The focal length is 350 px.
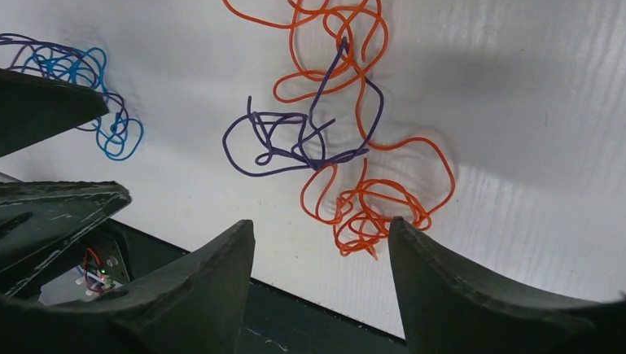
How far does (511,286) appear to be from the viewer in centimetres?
7.4

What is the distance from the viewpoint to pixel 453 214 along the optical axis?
0.621ft

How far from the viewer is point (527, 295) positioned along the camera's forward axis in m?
0.07

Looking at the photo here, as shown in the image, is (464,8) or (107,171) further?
(107,171)

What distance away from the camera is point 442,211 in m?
0.19

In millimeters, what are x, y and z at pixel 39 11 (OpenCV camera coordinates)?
(-232, -140, 302)

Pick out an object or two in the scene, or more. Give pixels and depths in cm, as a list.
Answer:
- white table [549,106]: 14.7 cm

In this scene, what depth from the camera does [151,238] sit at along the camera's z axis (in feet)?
1.22

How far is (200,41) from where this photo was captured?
22.8 cm

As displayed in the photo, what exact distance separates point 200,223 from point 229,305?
217 millimetres

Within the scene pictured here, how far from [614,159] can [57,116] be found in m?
0.28

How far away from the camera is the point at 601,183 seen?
0.15m

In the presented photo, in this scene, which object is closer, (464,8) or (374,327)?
(464,8)

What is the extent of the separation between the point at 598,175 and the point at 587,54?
2.06 inches

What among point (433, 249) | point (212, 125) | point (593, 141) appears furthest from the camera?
point (212, 125)

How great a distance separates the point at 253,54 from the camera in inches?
8.35

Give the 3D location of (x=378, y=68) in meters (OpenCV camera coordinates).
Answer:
(0.033, -0.056, 0.178)

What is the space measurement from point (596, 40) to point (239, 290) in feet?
0.54
